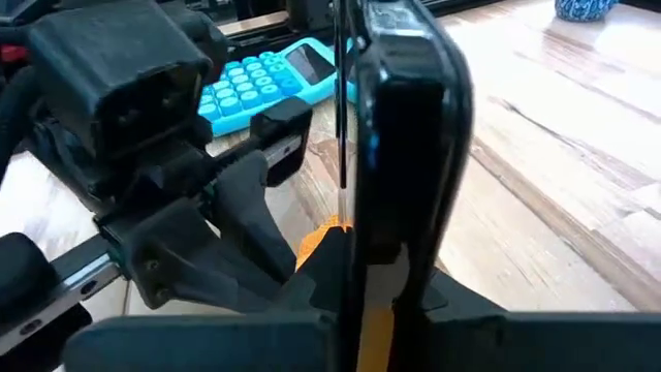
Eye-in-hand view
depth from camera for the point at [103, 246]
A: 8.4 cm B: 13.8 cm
B: 13.8 cm
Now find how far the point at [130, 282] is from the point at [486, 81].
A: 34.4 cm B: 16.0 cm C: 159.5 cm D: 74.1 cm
A: 34.4 cm
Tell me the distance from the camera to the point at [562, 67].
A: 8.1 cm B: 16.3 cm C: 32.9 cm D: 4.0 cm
C: 32.9 cm
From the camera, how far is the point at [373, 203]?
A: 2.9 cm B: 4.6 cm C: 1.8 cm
B: 4.6 cm
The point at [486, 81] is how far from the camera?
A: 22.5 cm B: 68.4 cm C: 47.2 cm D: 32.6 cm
D: 32.6 cm
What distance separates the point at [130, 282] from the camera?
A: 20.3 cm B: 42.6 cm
A: 20.3 cm
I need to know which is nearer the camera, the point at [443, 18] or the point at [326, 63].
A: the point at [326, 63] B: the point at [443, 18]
A: the point at [326, 63]
